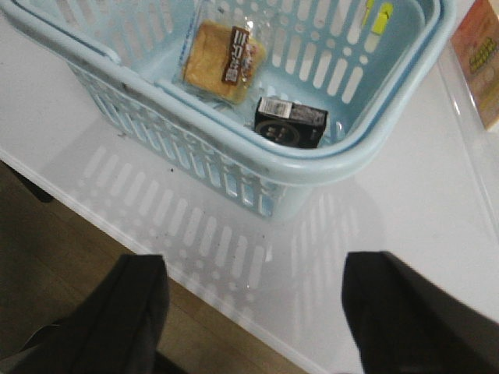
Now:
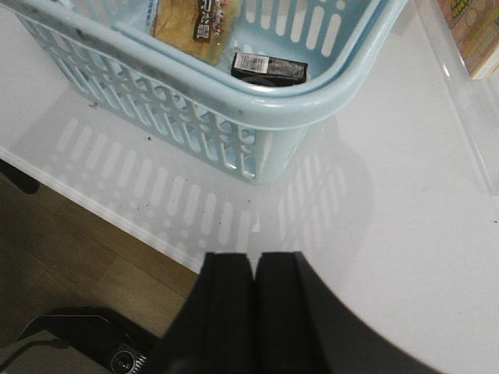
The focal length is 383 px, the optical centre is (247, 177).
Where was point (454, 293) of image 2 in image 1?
hidden
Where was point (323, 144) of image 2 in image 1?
[338, 186]
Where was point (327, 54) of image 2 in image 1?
[347, 102]
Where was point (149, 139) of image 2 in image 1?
[171, 170]
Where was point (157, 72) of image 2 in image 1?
[193, 127]
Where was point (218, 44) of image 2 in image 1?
[244, 87]
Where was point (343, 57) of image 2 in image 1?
[364, 123]
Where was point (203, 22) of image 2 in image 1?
[232, 67]
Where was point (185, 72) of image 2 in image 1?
[219, 130]
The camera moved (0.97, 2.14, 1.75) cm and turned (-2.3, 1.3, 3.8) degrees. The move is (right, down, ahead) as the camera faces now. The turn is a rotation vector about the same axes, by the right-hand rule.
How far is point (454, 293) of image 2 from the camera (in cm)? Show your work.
In image 1: hidden, so can't triangulate
Depth by eye ~ 34.9 cm
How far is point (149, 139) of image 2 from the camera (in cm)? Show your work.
In image 1: (171, 170)
Lens distortion: small
With the camera's turn undone = (171, 170) rotated by (2.3, -1.3, -3.8) degrees = (161, 160)
Parallax in y = 160 - 139 = 21 px
Pixels from centre = 160 - 177 = -17 px
Depth = (focal length * move down - pixels from centre * move ahead) / parallax = (383 * 2.14 - (-17) * 1.75) / 21 = (819.62 - (-29.75)) / 21 = 849.37 / 21 = 40.4 cm
